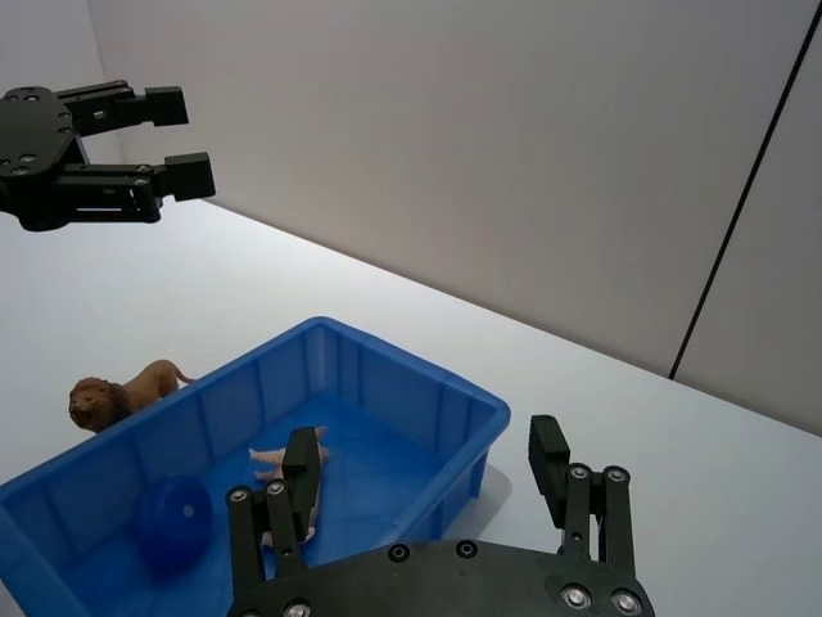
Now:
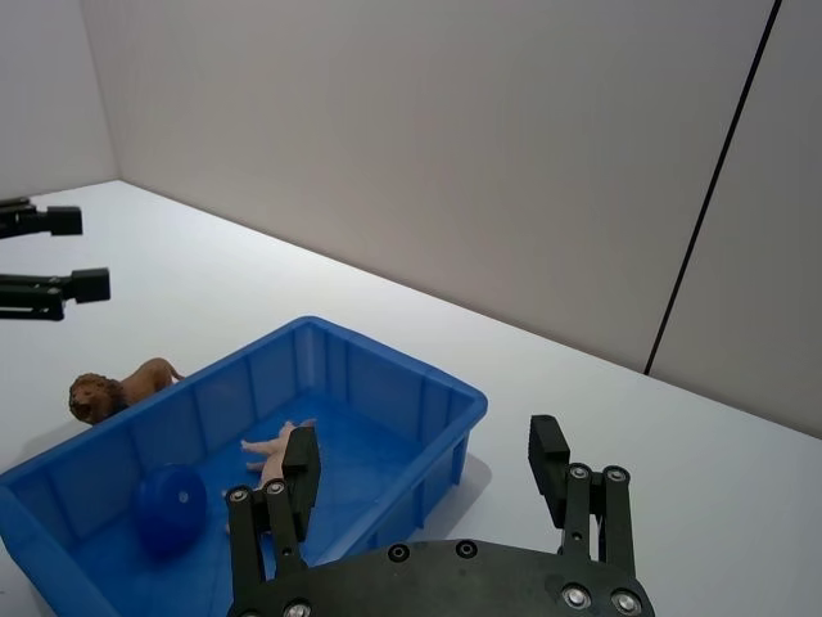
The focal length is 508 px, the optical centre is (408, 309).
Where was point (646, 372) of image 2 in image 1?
[671, 376]
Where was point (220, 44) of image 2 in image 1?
[228, 31]
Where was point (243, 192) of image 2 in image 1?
[251, 184]
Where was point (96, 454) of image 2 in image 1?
[97, 465]
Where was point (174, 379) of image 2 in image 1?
[180, 383]
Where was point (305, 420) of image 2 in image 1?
[313, 425]
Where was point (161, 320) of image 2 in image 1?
[166, 318]
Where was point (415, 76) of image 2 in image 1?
[432, 64]
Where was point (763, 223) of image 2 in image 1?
[804, 222]
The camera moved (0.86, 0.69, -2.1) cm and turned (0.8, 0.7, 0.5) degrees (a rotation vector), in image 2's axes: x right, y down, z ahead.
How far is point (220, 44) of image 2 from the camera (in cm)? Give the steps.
Match in image 1: (228, 31)
Lens distortion: small
With the camera's turn undone = (228, 31) rotated by (-0.8, -0.7, -0.5) degrees = (220, 41)
Shift in y = 41 − 44 = -3 px, too small to triangulate
Depth by eye ≈ 66.6 cm
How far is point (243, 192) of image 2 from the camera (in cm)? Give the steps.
Match in image 1: (251, 184)
Lens distortion: small
With the camera's turn undone = (251, 184) rotated by (-0.8, -0.7, -0.5) degrees = (244, 192)
Shift in x = 244 − 243 = 1 px, too small to triangulate
Depth by eye ≈ 75.9 cm
